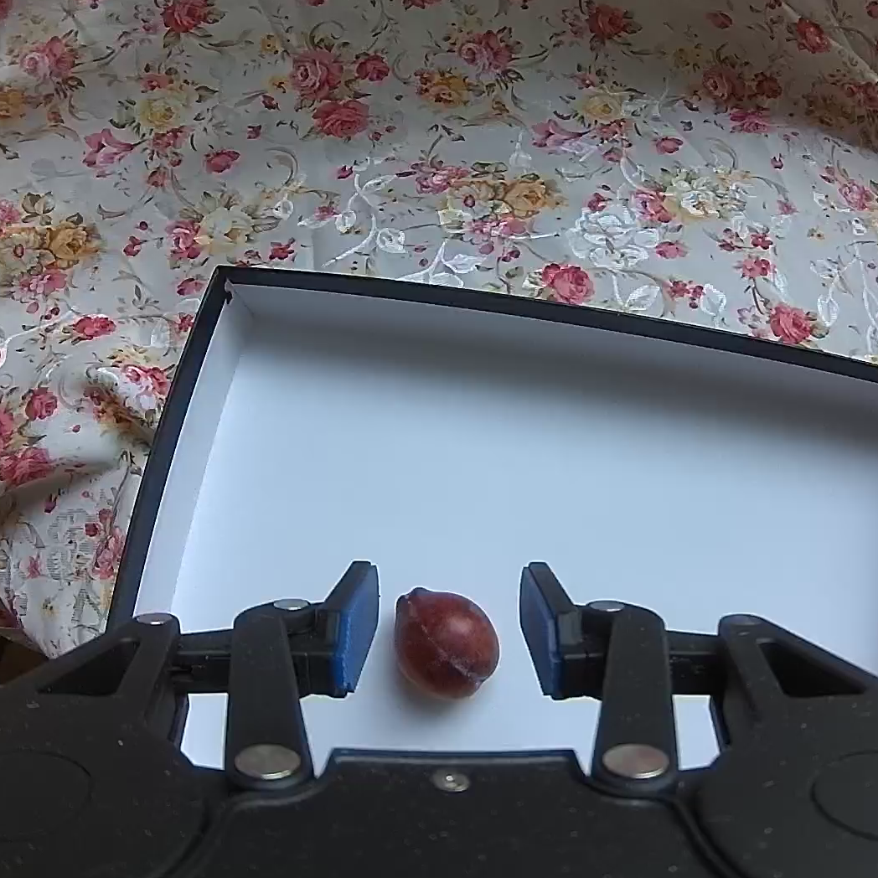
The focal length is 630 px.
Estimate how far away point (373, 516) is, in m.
0.250
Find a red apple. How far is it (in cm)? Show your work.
Location: (446, 643)
Edge pixels: (394, 636), (498, 654)
Size in pixels = sqrt((498 - 394)**2 + (654 - 636)**2) = 106 px
True size ~ 3.7 cm
Distance from the camera = focal length * true size / size in pixels = 630 * 3.7 / 106 = 22.0 cm
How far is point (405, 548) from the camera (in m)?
0.245
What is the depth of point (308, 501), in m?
0.254
